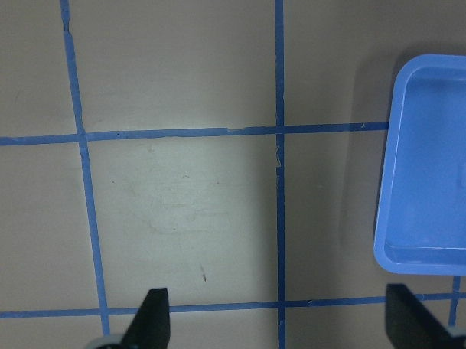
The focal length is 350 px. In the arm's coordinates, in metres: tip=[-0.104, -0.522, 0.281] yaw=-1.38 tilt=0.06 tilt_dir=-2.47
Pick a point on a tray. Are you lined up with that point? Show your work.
Tray: pixel (405, 212)
Spot straight below the gripper: (251, 173)
Gap right in the picture ≈ 0.199 m
Gap up in the picture ≈ -0.056 m
Picture right, in the arm's axes = (cos(yaw), sin(yaw)) = (cos(-1.38), sin(-1.38)) = (0.190, -0.982)
Picture up, in the arm's axes = (-sin(yaw), cos(yaw)) = (0.982, 0.190)
Move = gap right × picture right + gap up × picture up = 0.199 × (0.190, -0.982) + (-0.056) × (0.982, 0.190) = (-0.017, -0.206) m
Target = tip + move = (-0.104, -0.522) + (-0.017, -0.206) = (-0.121, -0.728) m
Length of the move = √((-0.017)² + (-0.206)²) = 0.207 m
Lined up (within 0.02 m)? 0.207 ≥ 0.02, so no
